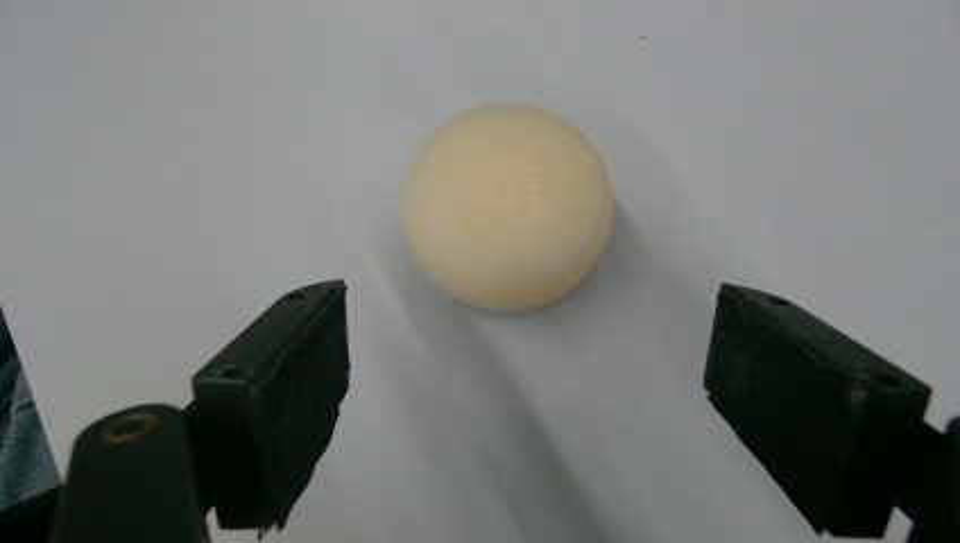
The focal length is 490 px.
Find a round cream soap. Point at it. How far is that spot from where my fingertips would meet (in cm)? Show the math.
Where the fingertips would meet: at (518, 299), depth ≈ 11.2 cm
Round cream soap: at (510, 204), depth ≈ 14.5 cm
Ahead = object depth - fingertip depth = 14.5 - 11.2 = 3.3 cm
Right of the fingertips ≈ 0.0 cm
Down from the fingertips ≈ -2.6 cm
Total distance = √(ahead² + right² + down²) = √(3.3² + 0.0² + (-2.6)²) = 4.2 cm
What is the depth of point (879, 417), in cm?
6.3
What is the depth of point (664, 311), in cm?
17.0
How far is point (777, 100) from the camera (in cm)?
19.8
